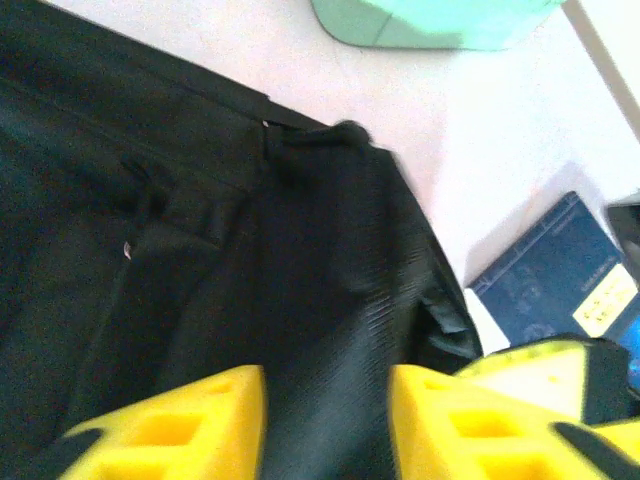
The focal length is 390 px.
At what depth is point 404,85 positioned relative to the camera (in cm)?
37.8

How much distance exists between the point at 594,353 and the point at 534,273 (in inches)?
9.06

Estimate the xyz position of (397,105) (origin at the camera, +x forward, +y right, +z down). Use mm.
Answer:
(370, 72, -125)

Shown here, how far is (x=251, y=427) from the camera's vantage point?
0.086 m

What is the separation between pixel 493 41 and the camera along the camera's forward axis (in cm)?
40.7

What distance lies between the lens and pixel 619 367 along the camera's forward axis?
0.161 metres

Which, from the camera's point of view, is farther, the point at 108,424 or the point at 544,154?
the point at 544,154

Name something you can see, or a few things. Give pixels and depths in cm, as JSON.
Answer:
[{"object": "mint-green pouch", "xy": [430, 20], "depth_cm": 34.8}, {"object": "navy book", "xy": [555, 290], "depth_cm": 37.8}]

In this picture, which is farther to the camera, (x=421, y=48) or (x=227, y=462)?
(x=421, y=48)

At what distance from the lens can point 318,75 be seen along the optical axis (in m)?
0.347

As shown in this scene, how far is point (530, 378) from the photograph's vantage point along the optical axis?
16.6 centimetres

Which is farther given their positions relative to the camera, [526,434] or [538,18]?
[538,18]

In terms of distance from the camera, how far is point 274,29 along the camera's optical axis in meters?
0.343

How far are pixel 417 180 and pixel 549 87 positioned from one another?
23.5 centimetres

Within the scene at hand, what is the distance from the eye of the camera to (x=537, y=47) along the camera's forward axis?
46.2 centimetres

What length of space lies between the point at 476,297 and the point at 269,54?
10.99 inches

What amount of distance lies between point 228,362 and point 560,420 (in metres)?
0.179

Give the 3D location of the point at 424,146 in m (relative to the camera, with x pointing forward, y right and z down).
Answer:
(0.370, 0.098, -0.086)
